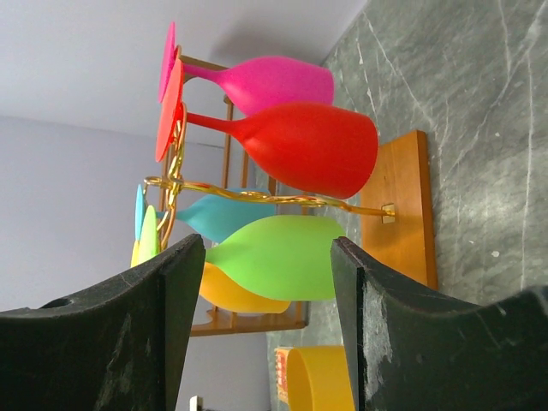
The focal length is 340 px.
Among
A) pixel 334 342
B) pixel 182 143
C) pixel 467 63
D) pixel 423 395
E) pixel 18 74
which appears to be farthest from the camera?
pixel 18 74

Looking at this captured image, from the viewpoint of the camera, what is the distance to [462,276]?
0.39 metres

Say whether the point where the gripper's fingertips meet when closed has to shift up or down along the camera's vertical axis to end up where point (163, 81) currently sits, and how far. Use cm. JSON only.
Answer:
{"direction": "up", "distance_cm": 13.4}

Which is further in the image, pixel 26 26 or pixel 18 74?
pixel 18 74

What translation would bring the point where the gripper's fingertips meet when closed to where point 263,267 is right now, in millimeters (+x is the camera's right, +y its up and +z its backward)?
(-11, -36, -128)

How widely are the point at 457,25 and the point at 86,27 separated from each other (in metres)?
0.63

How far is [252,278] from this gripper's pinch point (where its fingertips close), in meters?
0.14

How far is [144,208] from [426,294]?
0.36 meters

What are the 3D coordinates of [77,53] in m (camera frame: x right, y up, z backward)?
(-0.407, 0.300, -0.668)

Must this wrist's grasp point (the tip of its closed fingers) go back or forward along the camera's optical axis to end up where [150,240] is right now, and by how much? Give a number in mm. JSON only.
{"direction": "forward", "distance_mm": 91}

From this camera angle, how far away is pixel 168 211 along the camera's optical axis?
0.33 metres

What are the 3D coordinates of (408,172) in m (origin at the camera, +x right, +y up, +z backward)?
(0.174, 0.041, -0.454)

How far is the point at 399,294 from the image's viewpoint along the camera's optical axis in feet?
0.27

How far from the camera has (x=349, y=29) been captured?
0.65 metres

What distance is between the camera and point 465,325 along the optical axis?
4.6 centimetres

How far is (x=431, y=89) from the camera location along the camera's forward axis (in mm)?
457

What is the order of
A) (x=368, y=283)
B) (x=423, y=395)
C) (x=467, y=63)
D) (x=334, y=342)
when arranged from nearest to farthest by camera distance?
(x=423, y=395) < (x=368, y=283) < (x=467, y=63) < (x=334, y=342)

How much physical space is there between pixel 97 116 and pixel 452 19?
798mm

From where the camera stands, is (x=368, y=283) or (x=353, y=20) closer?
(x=368, y=283)

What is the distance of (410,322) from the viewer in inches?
2.54

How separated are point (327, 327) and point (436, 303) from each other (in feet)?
1.91

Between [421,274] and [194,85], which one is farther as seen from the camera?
[194,85]

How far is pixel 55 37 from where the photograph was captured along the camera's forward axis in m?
0.63

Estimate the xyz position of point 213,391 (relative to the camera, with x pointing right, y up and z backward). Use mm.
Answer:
(-154, -435, -771)

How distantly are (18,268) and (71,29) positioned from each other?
50.1 cm

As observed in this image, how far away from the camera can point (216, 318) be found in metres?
0.67

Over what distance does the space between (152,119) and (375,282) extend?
89.4 centimetres
